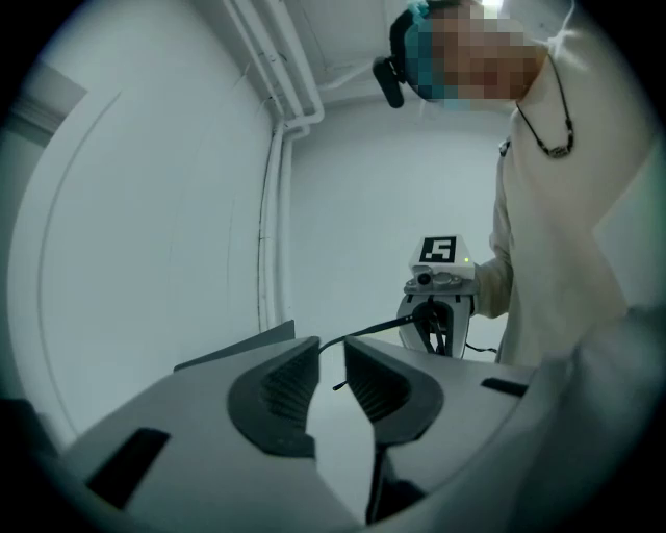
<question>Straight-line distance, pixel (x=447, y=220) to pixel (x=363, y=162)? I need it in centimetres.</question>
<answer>About 85.3 cm.</answer>
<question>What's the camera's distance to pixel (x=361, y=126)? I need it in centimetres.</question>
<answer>About 133.8 cm.</answer>
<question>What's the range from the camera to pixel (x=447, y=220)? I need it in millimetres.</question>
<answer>About 1040 mm.</answer>
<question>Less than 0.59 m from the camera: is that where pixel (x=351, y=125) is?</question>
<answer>No.</answer>
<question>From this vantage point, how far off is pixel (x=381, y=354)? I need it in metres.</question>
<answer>About 0.076 m.</answer>
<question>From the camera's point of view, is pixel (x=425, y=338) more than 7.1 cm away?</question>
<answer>Yes.</answer>
